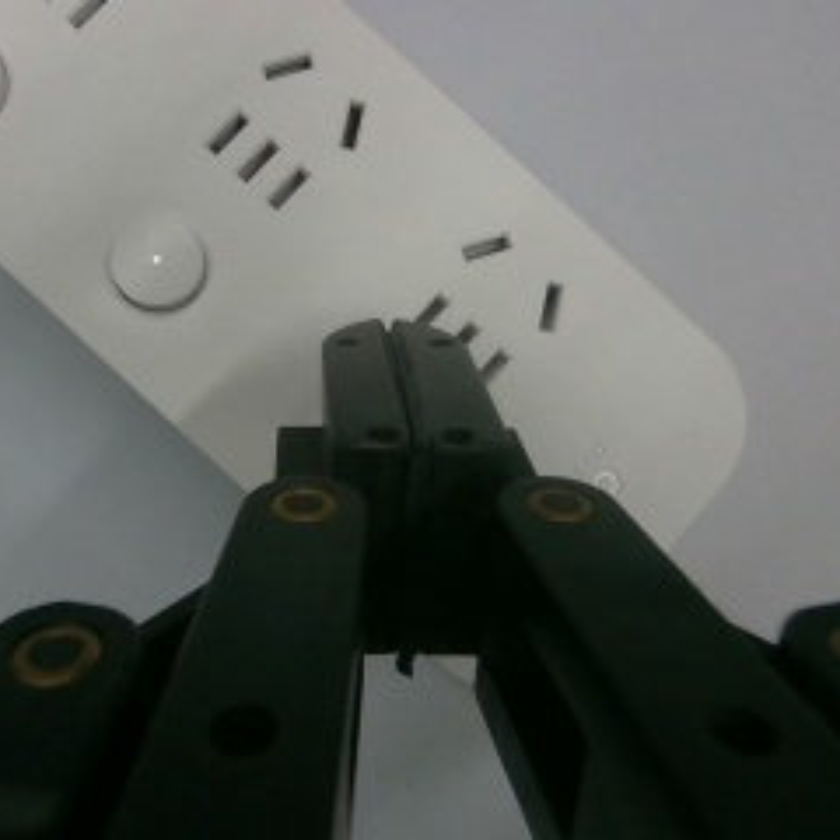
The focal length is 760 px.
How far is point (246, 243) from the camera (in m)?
0.116
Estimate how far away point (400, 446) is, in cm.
8.0
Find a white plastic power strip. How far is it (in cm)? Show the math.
Location: (197, 159)
Edge pixels: (113, 363), (396, 52)
Size in the image = √((396 − 113)² + (363 − 52)²) = 420 px
Actual size ≈ 6.6 cm
Depth = focal length × actual size / size in the image = 760 × 6.6 / 420 = 11.9 cm
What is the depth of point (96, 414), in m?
0.144
